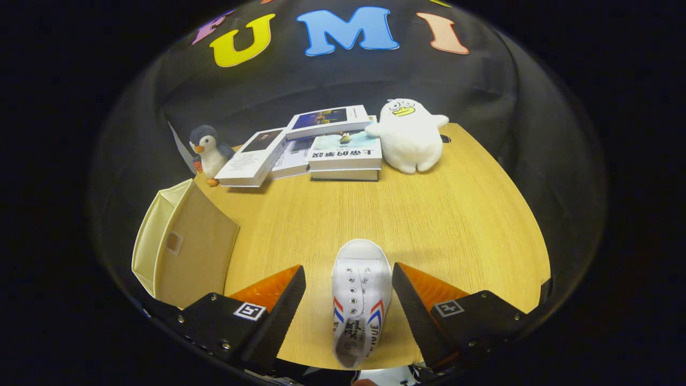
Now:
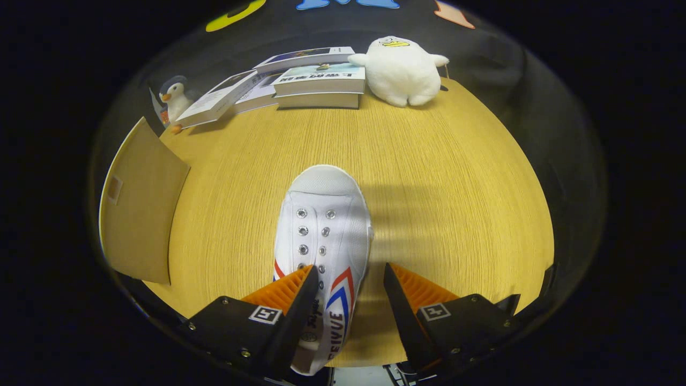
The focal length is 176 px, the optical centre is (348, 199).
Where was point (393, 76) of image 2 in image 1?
[403, 150]
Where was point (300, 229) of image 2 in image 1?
[349, 280]
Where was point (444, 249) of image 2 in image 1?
hidden
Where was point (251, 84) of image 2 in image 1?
[281, 149]
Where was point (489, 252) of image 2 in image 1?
[481, 285]
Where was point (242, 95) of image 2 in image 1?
[276, 161]
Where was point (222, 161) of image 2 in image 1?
[271, 225]
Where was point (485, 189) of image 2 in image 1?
[479, 238]
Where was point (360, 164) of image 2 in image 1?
[383, 232]
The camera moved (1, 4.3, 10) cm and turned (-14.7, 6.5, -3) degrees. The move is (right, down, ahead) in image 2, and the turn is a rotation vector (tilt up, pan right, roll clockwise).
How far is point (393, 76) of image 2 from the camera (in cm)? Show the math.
Match in image 1: (403, 150)
Lens distortion: too large to triangulate
Depth ≈ 23.2 cm
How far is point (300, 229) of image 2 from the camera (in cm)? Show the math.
Match in image 1: (349, 280)
Lens distortion: too large to triangulate
Depth ≈ 15.2 cm
